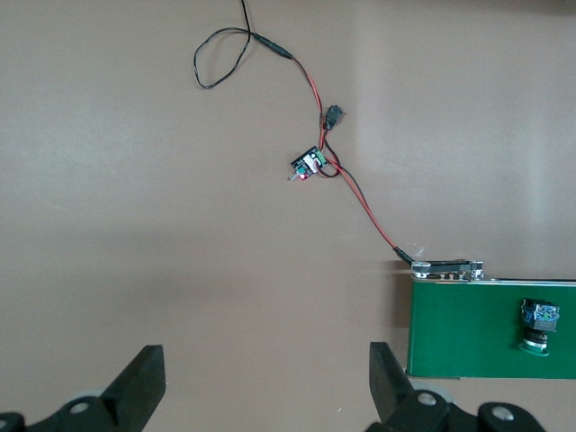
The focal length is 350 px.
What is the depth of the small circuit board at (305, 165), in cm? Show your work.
True size ≈ 6.4 cm
Edges: (290, 177), (321, 154)
Size in the image = √((321 − 290)² + (177 − 154)²) = 39 px
Depth = focal length × true size ÷ size in the image = 350 × 6.4 ÷ 39 = 57.4 cm
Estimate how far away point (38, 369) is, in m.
0.595
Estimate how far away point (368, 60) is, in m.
0.556
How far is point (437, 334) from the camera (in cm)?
53.1
